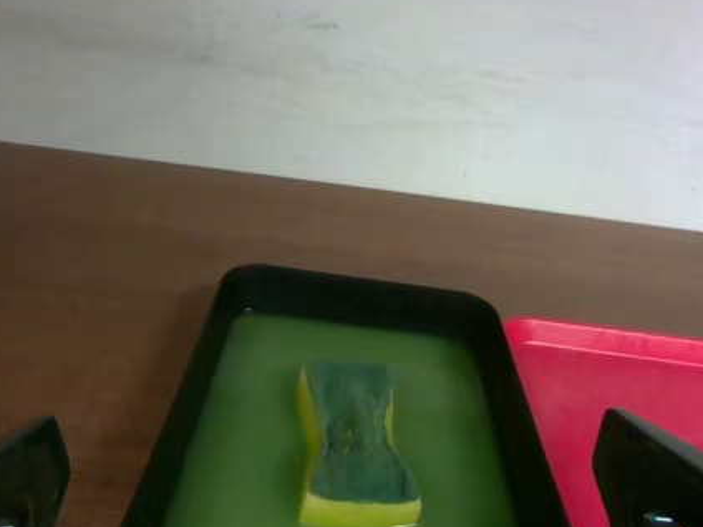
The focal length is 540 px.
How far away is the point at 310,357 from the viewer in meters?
0.36

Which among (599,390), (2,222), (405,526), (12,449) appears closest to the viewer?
(12,449)

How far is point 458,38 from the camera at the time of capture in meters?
0.55

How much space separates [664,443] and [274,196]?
519 millimetres

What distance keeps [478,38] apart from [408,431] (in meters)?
0.41

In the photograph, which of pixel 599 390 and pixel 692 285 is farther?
pixel 692 285

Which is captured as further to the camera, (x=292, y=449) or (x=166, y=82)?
(x=166, y=82)

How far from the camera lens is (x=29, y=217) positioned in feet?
1.52

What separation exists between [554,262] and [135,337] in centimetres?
38.8

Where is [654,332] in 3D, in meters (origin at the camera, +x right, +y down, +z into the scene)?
(0.250, 0.057, 0.452)

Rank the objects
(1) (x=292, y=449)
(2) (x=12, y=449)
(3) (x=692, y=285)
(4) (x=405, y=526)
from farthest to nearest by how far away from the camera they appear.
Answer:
(3) (x=692, y=285) > (1) (x=292, y=449) > (4) (x=405, y=526) > (2) (x=12, y=449)

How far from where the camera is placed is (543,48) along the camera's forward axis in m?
0.55

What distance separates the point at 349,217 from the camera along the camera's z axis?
1.818 feet

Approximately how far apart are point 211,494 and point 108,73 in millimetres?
483

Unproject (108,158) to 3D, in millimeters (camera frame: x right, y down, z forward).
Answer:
(-277, -120, 601)

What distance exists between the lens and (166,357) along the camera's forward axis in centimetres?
34.2

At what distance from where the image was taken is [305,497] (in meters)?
0.25

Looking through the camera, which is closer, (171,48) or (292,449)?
(292,449)

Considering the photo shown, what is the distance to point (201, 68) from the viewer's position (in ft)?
1.85

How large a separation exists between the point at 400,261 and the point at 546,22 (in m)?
0.29

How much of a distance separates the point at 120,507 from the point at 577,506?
0.764 ft

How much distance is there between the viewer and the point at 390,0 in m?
0.53

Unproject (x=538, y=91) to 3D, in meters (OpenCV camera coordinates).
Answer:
(0.198, -0.183, 0.572)
